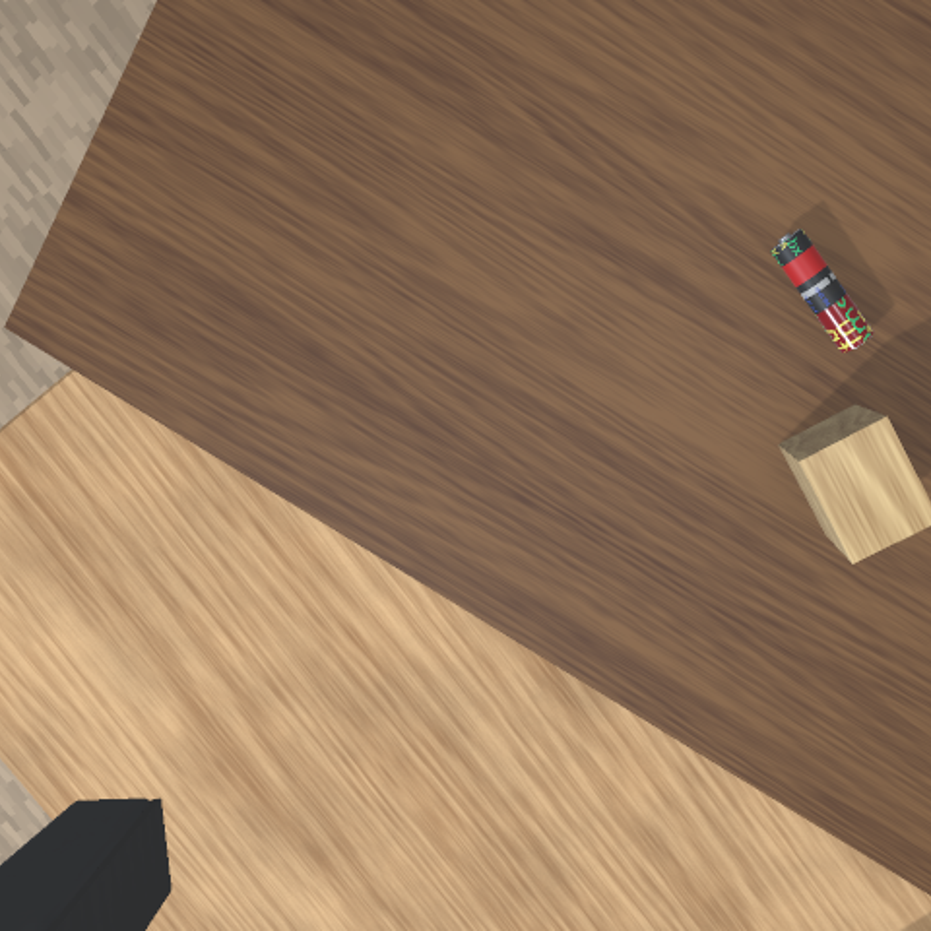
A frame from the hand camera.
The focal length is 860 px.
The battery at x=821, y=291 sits 27.3 cm from the gripper's fingertips.
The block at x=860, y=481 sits 23.9 cm from the gripper's fingertips.
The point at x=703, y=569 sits 27.1 cm from the gripper's fingertips.
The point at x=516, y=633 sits 27.8 cm from the gripper's fingertips.
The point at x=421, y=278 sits 28.6 cm from the gripper's fingertips.
